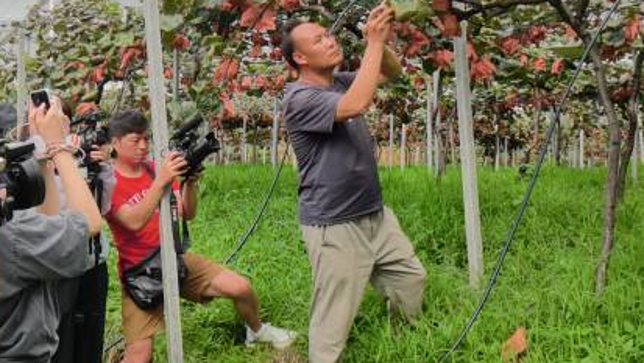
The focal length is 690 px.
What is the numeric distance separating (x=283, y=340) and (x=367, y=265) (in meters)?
0.84

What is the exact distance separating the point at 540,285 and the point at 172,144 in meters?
1.87

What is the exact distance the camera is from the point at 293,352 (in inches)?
137

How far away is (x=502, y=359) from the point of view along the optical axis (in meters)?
2.90

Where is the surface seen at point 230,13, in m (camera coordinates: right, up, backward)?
(-0.49, 0.88, -3.51)

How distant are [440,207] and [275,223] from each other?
1604 mm

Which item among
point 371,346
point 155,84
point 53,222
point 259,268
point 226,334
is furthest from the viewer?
point 259,268

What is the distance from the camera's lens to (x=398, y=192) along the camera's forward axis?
5.72 m

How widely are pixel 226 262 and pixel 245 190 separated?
2.60 metres

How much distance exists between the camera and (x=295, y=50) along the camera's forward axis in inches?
113

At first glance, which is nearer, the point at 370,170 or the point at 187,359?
the point at 370,170

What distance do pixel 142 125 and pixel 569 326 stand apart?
79.5 inches

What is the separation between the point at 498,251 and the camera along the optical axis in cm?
411

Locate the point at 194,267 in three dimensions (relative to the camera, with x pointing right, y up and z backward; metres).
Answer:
(-0.63, -0.41, -3.31)

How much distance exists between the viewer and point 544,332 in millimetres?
2959

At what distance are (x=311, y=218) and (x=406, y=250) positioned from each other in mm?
469

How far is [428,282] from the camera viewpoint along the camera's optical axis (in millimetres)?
3607

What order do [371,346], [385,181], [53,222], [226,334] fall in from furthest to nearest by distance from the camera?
[385,181] → [226,334] → [371,346] → [53,222]

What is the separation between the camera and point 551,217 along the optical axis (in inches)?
179

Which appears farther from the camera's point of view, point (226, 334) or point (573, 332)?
point (226, 334)

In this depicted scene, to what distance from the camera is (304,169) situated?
9.71 feet

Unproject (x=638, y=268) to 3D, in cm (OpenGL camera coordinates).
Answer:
(138, -37, -334)
